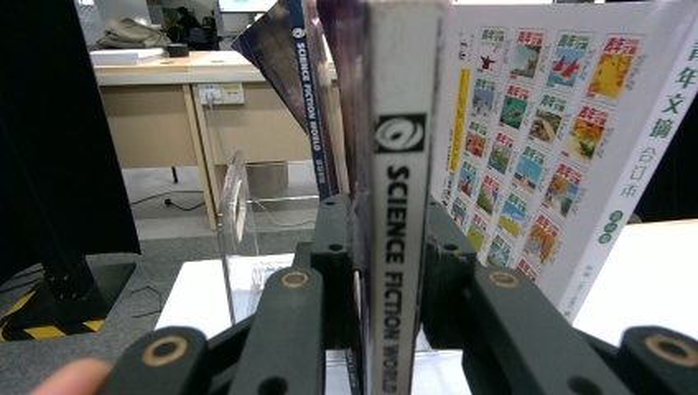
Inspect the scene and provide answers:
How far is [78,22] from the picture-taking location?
936mm

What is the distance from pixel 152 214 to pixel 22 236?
64.9 cm

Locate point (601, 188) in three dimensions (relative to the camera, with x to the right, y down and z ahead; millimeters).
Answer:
(138, -5, 193)

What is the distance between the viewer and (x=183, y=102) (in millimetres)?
1411

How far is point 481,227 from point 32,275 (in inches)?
68.73

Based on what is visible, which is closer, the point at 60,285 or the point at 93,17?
the point at 60,285

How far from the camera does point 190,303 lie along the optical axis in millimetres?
359

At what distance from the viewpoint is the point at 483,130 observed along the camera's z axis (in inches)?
11.62

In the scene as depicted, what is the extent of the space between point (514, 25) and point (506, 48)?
16 millimetres

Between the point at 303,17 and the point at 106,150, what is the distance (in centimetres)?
122.0

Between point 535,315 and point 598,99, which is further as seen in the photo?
point 598,99

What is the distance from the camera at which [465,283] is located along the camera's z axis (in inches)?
3.00

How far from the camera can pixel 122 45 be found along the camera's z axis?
1502 mm

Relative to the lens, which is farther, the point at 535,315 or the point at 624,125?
the point at 624,125

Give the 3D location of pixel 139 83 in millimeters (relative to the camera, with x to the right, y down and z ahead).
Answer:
(-789, -434, 1338)

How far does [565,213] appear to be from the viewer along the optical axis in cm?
21.8

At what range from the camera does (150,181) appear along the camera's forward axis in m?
2.150
